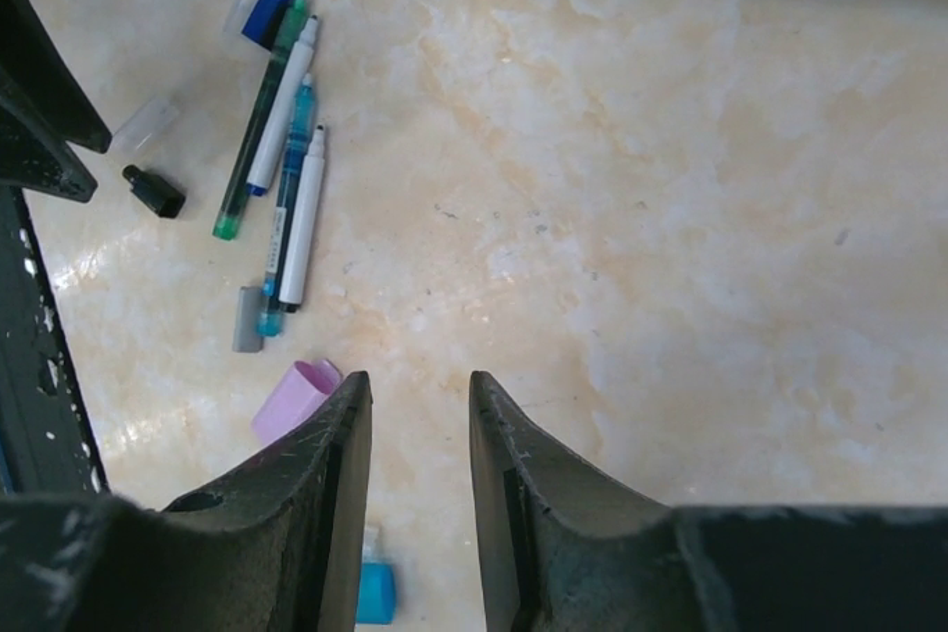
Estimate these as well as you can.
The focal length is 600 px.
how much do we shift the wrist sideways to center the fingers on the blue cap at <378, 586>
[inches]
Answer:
left 0.9 in
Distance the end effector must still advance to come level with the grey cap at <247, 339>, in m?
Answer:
0.087 m
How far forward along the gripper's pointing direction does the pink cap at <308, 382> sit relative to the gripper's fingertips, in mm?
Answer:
60 mm
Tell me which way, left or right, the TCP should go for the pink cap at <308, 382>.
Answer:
left
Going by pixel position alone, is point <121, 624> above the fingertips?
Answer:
no
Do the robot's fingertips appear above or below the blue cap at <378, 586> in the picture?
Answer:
above
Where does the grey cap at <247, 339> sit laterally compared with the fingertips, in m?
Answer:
left 0.084 m
